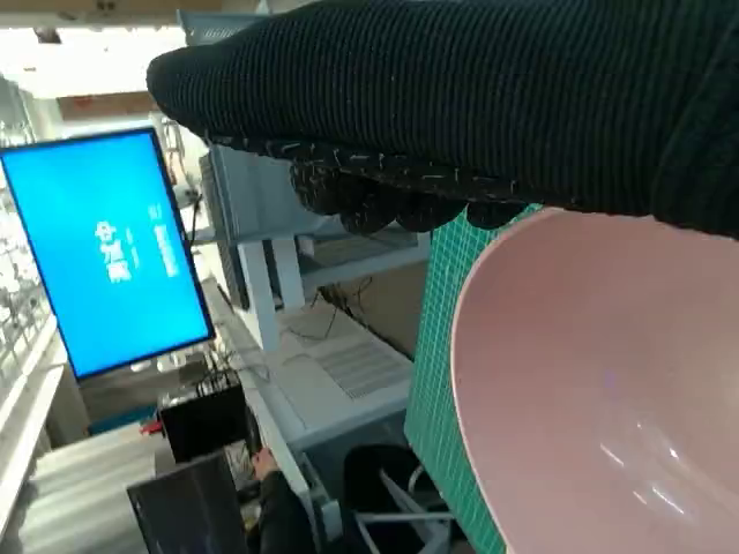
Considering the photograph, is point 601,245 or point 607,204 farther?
point 601,245

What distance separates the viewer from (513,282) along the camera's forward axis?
0.178 metres

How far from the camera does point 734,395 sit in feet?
0.554

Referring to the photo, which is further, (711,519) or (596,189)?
(711,519)

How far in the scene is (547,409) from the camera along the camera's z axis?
0.213m

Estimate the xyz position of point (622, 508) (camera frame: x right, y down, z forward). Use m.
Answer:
(0.110, 0.101, 0.200)

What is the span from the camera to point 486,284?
0.573 ft

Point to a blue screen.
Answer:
[110,247]

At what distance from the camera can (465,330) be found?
0.194 meters

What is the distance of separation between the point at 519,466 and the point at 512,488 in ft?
0.033

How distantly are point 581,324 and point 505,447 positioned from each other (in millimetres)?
66

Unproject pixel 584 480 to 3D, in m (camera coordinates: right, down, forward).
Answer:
(0.098, 0.093, 0.209)

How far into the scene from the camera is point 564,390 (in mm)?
212

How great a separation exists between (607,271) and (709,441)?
7.8 cm

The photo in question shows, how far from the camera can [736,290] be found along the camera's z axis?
0.151 meters

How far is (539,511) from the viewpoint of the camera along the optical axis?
207 millimetres
